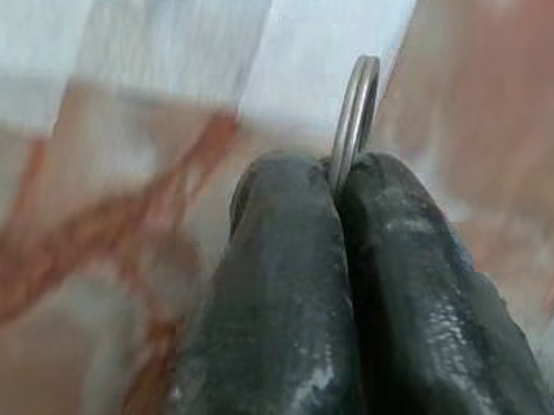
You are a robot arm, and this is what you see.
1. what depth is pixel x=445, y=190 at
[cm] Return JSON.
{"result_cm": 17.8}
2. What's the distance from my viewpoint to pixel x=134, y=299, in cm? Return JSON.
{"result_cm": 13.4}
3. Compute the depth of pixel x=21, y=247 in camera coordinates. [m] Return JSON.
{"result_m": 0.116}
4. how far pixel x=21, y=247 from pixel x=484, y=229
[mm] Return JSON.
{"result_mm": 138}
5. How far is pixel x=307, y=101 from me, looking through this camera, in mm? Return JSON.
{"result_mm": 136}
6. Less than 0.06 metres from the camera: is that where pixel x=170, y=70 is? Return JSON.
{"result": false}
